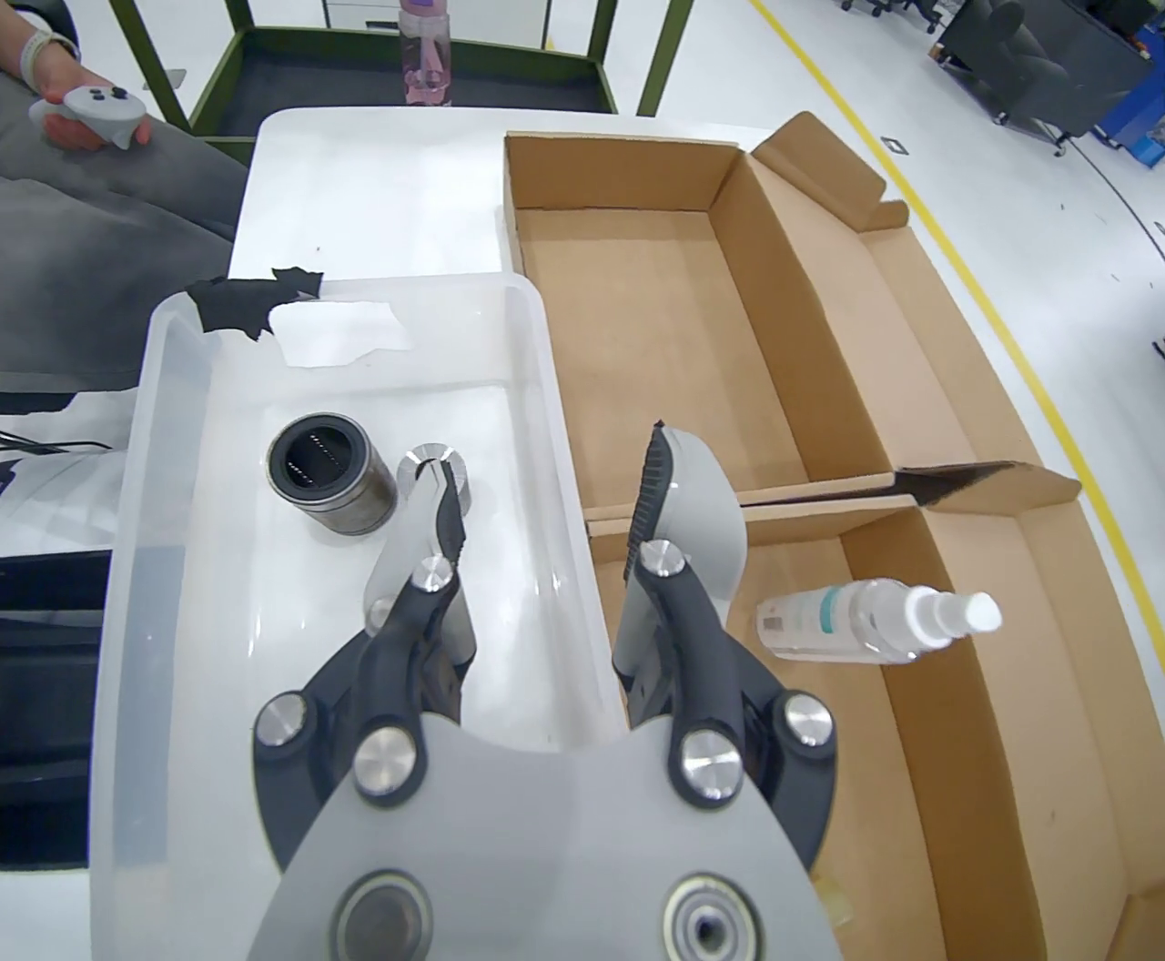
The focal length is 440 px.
Does the white spray bottle located at 874,620 stretch wider than 90 mm? Yes or no?

no

What's the straight distance from the pink bottle located at 423,55 over to the white spray bottle located at 874,620?

approx. 901 mm

The white spray bottle located at 874,620 — depth?

approx. 194 mm

Quick one: depth of the pink bottle located at 423,55?

approx. 634 mm

